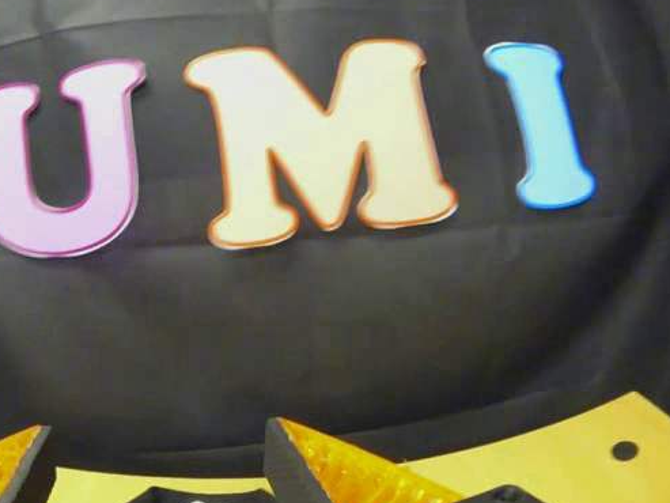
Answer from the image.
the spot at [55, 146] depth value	52.9 centimeters
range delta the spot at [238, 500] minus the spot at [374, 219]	-20.0 centimeters
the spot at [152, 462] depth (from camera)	59.8 centimeters
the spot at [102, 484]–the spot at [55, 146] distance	54.0 centimeters
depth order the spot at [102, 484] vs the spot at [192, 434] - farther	The spot at [192, 434]
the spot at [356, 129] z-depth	61.6 centimeters
